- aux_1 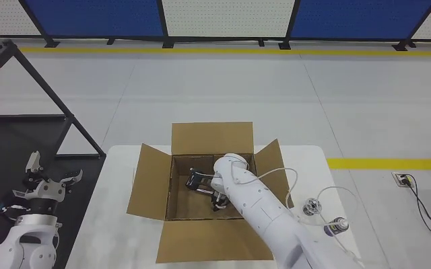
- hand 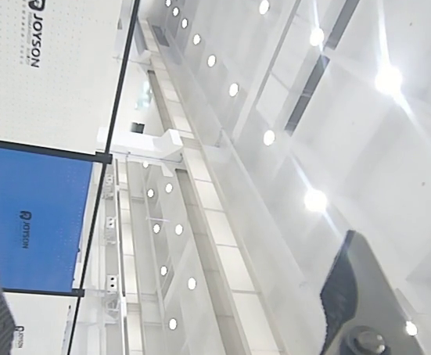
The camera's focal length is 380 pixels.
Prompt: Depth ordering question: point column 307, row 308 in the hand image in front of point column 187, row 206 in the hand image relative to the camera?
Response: Yep

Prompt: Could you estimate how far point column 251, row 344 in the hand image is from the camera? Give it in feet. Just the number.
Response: 18.3

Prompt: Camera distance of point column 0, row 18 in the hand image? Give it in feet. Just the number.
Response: 6.4

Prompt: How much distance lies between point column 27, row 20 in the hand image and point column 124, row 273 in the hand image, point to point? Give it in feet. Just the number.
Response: 21.0

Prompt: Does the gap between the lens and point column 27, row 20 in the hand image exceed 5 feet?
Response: Yep

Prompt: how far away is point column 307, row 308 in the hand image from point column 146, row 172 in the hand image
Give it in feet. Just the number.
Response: 16.6

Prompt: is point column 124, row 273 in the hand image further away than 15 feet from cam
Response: Yep

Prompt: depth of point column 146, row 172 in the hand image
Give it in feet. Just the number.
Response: 29.8

